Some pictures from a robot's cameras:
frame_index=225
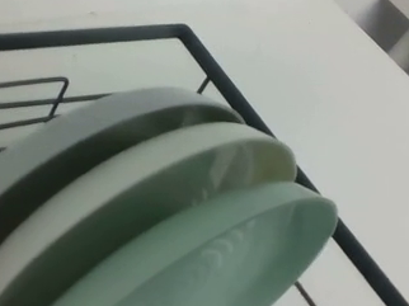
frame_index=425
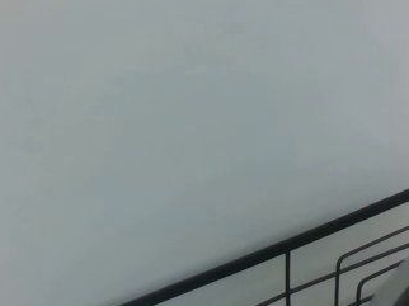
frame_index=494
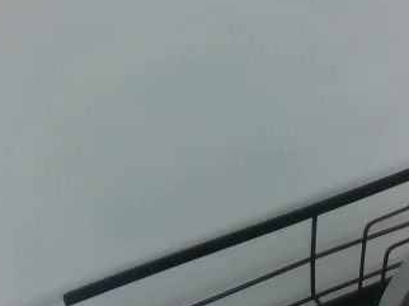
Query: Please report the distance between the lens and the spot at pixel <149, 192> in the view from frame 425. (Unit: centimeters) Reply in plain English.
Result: The distance from the camera to the spot at pixel <149, 192> in the view from frame 425 is 59.4 cm.
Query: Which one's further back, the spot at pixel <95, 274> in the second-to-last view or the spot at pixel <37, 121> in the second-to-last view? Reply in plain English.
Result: Depth comparison of the spot at pixel <95, 274> in the second-to-last view and the spot at pixel <37, 121> in the second-to-last view: the farther is the spot at pixel <95, 274> in the second-to-last view.
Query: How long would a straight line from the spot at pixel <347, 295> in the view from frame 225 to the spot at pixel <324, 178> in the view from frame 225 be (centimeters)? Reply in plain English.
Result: Between the spot at pixel <347, 295> in the view from frame 225 and the spot at pixel <324, 178> in the view from frame 225, the distance is 12.0 cm.
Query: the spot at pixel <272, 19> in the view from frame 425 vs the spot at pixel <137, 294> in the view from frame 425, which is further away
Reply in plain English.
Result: As for the spot at pixel <272, 19> in the view from frame 425 and the spot at pixel <137, 294> in the view from frame 425, the farther away is the spot at pixel <137, 294> in the view from frame 425.
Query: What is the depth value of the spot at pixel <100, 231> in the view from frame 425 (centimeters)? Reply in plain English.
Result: The depth of the spot at pixel <100, 231> in the view from frame 425 is 59.1 cm.
